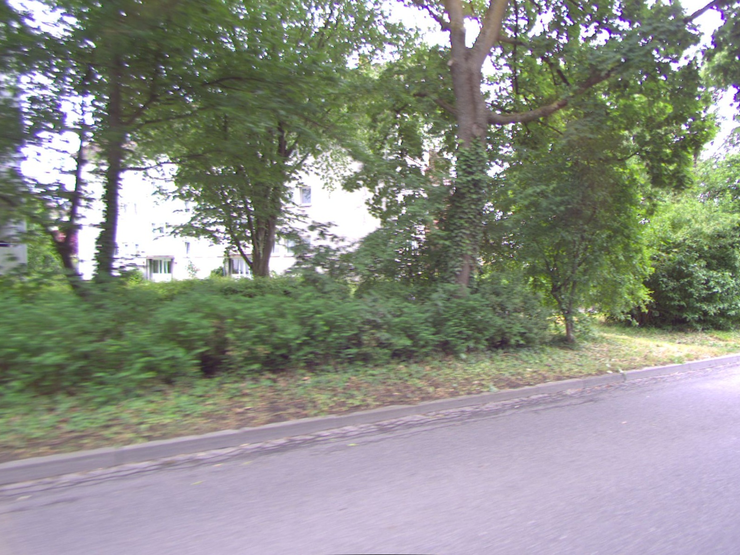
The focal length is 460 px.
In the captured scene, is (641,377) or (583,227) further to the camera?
(583,227)

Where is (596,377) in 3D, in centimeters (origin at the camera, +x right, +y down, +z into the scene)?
(351, 148, 694)

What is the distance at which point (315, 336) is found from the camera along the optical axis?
5.86 meters

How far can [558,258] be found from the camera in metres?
9.10

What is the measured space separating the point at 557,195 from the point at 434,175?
119 inches

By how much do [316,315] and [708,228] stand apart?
1200cm

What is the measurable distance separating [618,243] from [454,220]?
5.09 m

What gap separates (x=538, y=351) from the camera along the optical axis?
25.8 feet

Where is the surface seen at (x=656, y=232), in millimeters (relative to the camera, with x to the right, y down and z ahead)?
(8097, -1206, 12617)

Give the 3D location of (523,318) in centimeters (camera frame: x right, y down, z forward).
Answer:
(264, 69, 775)

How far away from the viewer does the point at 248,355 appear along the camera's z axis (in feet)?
17.9

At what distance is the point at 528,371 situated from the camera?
674cm

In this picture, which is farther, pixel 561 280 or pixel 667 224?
pixel 667 224

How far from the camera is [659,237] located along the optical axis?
12661 millimetres

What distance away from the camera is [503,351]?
24.7 ft

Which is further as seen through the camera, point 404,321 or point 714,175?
point 714,175

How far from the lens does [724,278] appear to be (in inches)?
459

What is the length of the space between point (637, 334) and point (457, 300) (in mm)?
6171

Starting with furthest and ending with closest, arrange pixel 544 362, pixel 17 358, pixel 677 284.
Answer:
1. pixel 677 284
2. pixel 544 362
3. pixel 17 358

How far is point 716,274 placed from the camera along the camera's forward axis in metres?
11.6

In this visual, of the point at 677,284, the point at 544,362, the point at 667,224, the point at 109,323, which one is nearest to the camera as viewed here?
the point at 109,323

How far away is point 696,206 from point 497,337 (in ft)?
31.8

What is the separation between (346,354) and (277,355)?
0.96 metres
